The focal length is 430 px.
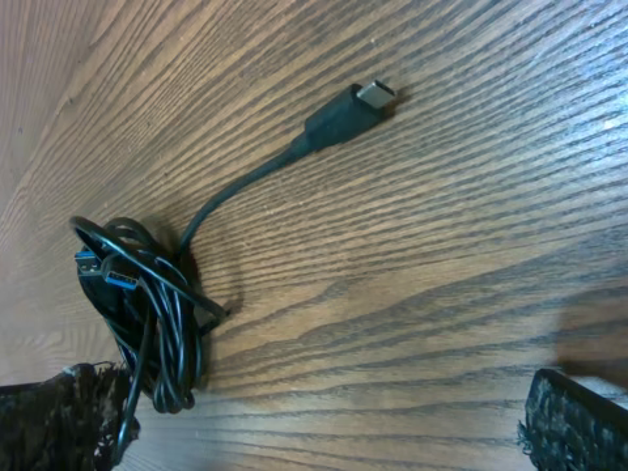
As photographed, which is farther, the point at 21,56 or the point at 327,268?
the point at 21,56

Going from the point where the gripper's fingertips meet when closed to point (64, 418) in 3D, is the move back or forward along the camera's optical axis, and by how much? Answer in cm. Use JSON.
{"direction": "back", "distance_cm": 1.8}

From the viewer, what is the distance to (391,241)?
12.9 centimetres

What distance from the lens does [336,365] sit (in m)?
0.161

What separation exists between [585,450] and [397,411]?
0.249 ft

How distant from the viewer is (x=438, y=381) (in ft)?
0.423

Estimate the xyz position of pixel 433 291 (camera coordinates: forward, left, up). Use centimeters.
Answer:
(12.3, -3.5, -1.6)

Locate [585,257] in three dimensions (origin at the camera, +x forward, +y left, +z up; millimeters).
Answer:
(93, -61, -5)

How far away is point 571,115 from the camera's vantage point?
88mm

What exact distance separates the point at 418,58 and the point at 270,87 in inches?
2.35

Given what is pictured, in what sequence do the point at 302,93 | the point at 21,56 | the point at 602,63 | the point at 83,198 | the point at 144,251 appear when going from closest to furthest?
the point at 602,63
the point at 302,93
the point at 144,251
the point at 83,198
the point at 21,56

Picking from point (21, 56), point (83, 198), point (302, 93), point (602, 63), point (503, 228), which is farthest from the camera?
point (21, 56)

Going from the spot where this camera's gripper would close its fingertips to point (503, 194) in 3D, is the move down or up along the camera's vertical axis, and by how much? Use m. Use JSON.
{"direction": "up", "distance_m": 0.044}

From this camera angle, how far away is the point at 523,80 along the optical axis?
9.3cm

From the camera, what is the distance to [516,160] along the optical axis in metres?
0.098

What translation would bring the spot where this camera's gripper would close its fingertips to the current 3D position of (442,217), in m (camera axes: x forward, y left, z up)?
(0.021, -0.033, 0.039)

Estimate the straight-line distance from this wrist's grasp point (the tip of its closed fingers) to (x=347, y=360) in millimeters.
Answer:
63

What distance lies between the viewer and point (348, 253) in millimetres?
143

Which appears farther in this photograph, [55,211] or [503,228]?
[55,211]

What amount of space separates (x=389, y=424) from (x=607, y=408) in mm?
88

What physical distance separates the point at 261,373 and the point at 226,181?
0.091m

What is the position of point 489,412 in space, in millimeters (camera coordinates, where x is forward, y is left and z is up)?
(119, -50, -50)

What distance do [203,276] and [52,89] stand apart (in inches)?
8.08

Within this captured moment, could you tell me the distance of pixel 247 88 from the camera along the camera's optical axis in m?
0.159

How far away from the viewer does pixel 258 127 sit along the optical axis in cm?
16.0

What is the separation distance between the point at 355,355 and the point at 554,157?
93mm

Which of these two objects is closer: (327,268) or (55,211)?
(327,268)
